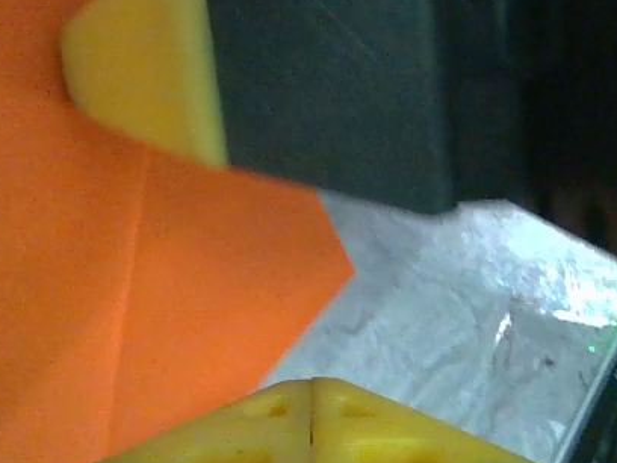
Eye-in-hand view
* **nearest pick (the spot at (168, 377), the spot at (236, 90)):** the spot at (236, 90)
* **depth of the spot at (40, 248):** 10.7 centimeters
* **true distance the spot at (226, 274) to the spot at (5, 280):** 4.8 centimeters
